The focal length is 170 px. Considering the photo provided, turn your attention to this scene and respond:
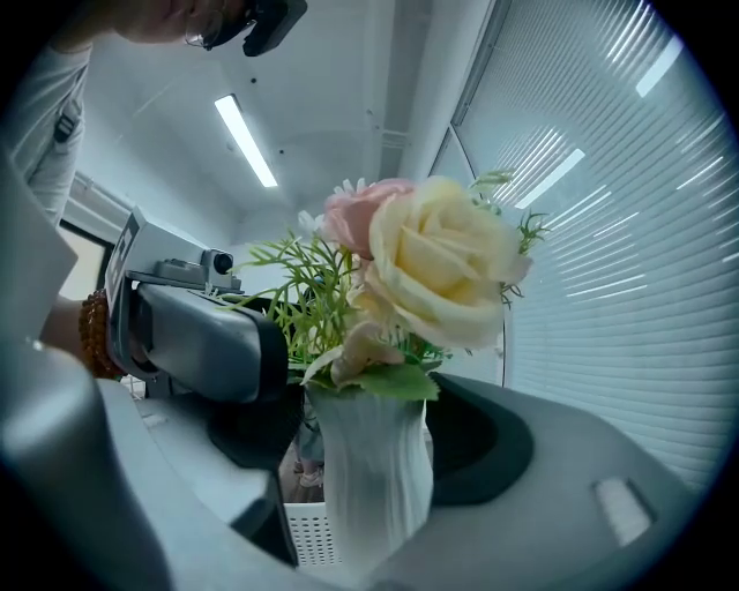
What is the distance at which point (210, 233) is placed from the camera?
239.7 cm

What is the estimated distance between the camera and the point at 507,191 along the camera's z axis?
1.682 feet

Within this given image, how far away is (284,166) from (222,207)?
150.7 cm

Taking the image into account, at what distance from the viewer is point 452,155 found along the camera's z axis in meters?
0.884

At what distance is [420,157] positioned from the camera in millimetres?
1383

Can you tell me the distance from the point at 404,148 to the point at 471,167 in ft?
5.392

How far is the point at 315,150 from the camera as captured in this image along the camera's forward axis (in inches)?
79.96

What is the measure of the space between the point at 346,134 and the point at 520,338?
2712 millimetres

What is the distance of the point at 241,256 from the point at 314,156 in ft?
7.254

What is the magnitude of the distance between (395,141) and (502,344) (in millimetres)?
2349

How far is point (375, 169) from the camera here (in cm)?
226.0

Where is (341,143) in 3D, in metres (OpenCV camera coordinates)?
(-0.361, -2.029, 1.951)

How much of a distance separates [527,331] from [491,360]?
0.204 metres

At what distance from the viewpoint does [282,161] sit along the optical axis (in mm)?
2120

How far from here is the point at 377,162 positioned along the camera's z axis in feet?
6.982

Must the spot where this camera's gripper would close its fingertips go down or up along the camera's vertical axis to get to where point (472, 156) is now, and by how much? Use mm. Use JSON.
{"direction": "up", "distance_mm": 754}

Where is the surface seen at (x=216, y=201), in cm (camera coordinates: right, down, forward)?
(-273.3, -164.0, 235.4)

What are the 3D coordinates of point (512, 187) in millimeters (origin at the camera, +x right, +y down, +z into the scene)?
(544, -394, 487)

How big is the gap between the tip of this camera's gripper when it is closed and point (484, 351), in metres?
0.772

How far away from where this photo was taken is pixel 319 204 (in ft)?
10.097
